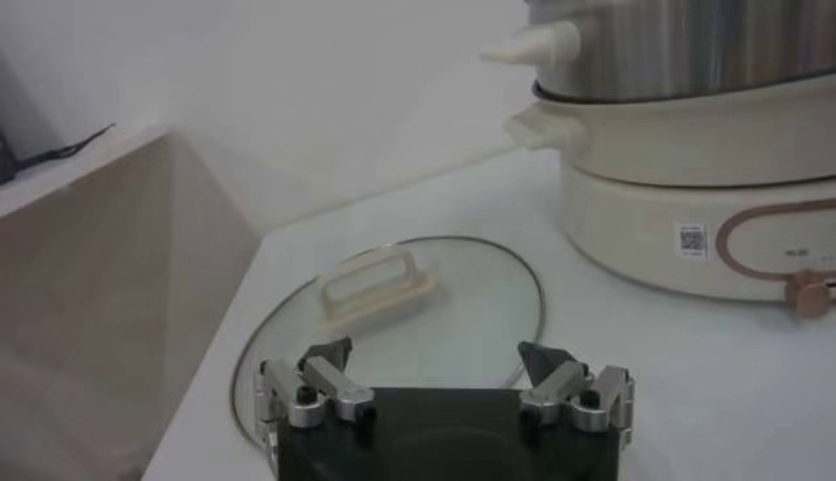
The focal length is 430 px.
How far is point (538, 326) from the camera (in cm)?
32.6
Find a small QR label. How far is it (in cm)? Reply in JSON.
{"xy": [692, 245], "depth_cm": 27.5}
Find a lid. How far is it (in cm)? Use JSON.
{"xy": [434, 301], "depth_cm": 39.0}
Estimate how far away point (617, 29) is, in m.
0.239
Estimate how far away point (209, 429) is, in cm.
32.9
